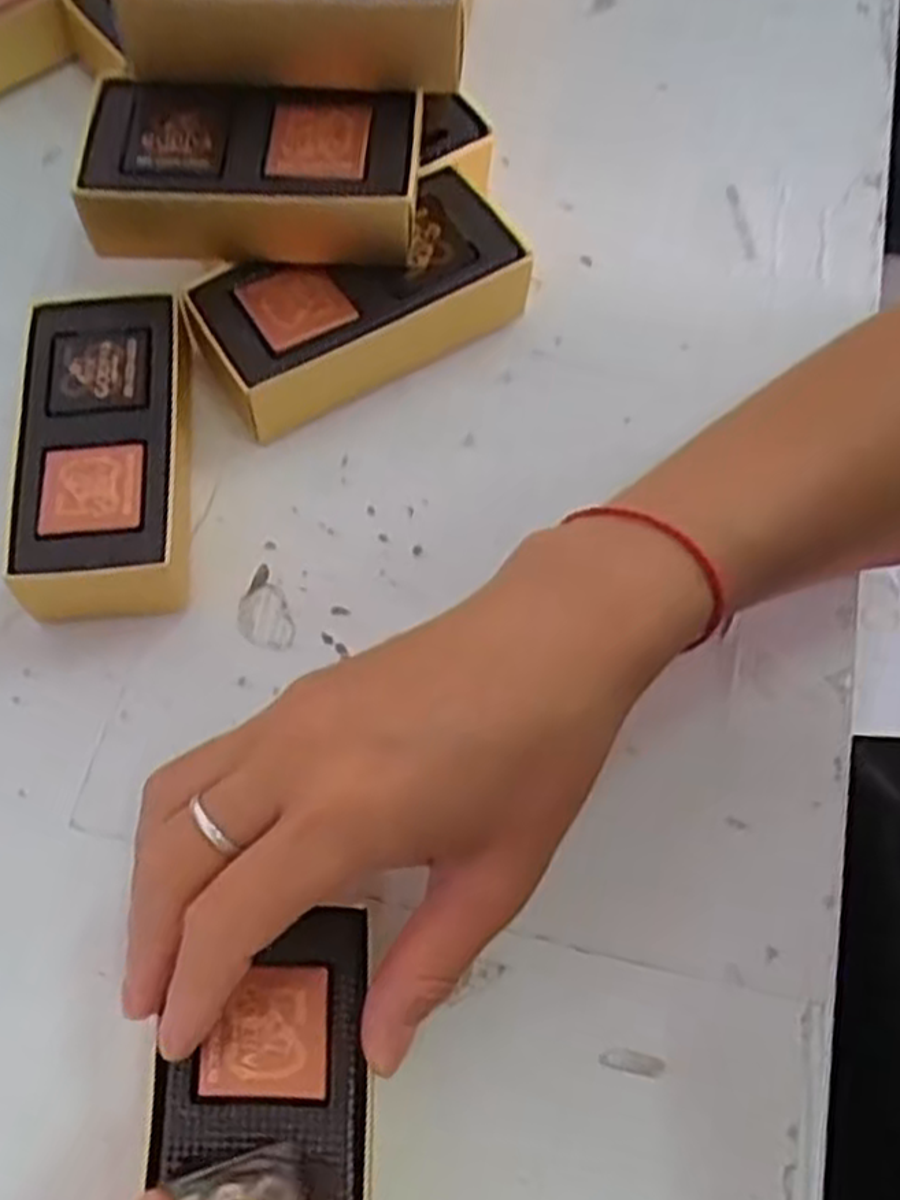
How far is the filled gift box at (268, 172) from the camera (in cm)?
34.5
